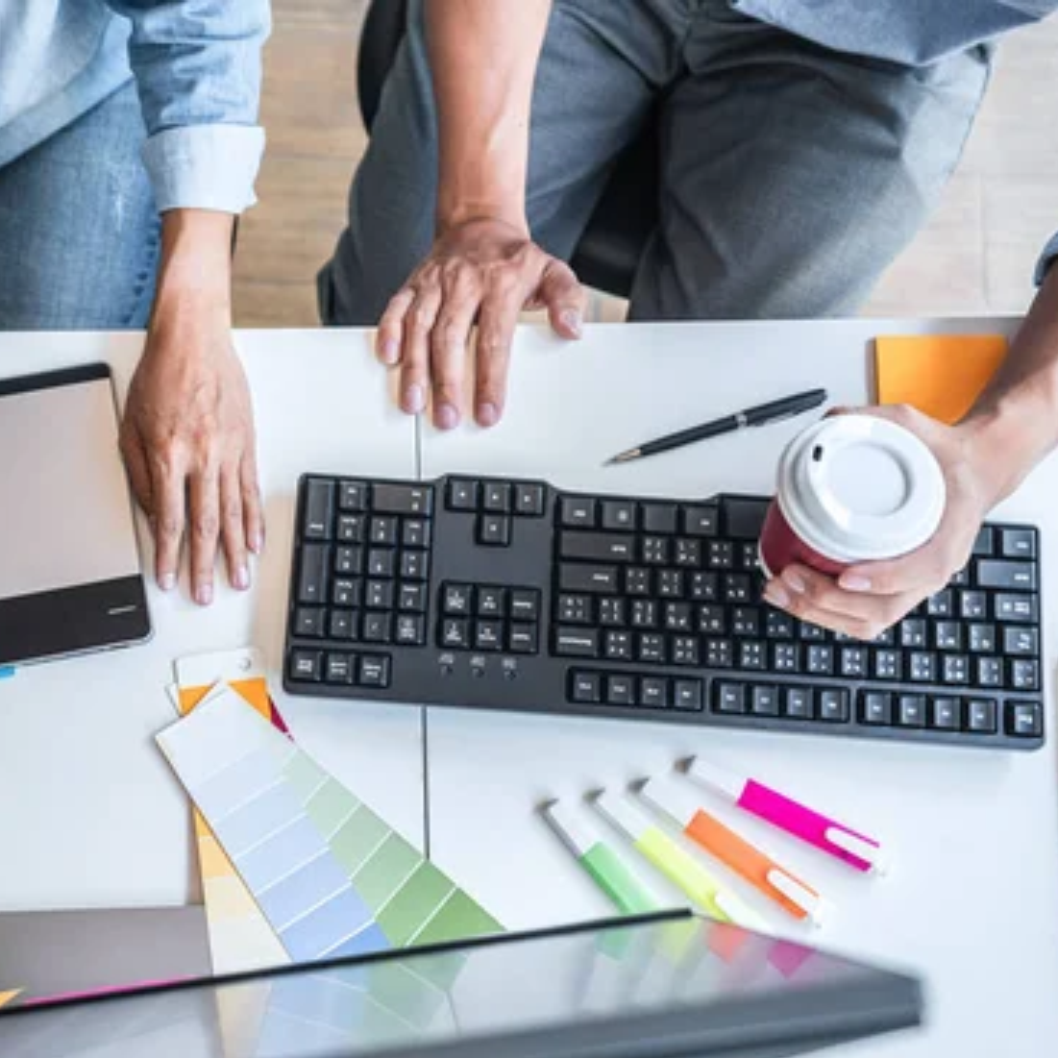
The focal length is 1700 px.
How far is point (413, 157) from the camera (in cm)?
125.0
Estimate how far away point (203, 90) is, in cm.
108.6
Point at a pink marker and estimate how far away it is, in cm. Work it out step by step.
Location: (791, 817)
Opposite edges: (690, 762), (886, 866)
Size in the image = sqrt((886 - 690)**2 + (866 - 762)**2) = 222 px
Physical size ~ 12.6 cm
Depth = focal length * physical size / size in the image = 1700 * 12.6 / 222 = 96.5 cm
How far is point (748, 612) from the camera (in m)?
0.976
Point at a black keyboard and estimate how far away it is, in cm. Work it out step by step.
Location: (638, 615)
Opposite edges: (298, 575), (1042, 667)
Size in the image = sqrt((1042 - 298)**2 + (667 - 575)**2) = 750 px
Physical size ~ 43.4 cm
Depth = focal length * physical size / size in the image = 1700 * 43.4 / 750 = 98.4 cm
